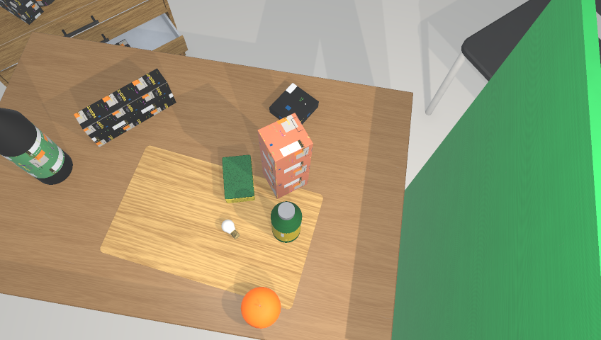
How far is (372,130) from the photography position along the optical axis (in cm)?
101.8

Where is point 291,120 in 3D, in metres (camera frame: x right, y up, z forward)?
(-0.015, 0.084, 0.785)

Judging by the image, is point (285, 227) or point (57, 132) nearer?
point (285, 227)

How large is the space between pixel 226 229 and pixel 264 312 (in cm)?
18.4

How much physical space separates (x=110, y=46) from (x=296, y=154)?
591 millimetres

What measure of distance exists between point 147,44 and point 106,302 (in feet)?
3.897

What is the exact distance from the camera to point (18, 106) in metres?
1.012

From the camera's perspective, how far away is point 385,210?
0.953m

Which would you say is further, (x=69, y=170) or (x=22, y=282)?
(x=69, y=170)

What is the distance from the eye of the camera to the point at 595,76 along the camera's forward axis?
24.19 inches

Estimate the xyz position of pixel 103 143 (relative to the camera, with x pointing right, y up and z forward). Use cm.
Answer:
(-42.2, 5.7, 98.0)

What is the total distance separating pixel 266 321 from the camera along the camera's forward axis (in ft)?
2.665

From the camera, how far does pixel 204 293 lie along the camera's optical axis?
2.892 ft

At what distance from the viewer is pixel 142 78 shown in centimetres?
94.9

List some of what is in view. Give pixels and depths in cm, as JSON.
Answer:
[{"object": "sponge", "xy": [238, 178], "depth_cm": 93.1}, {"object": "box", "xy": [285, 154], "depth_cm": 76.2}]

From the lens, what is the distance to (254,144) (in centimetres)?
99.7

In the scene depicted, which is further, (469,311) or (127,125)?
(127,125)

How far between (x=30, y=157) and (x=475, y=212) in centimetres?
86.2
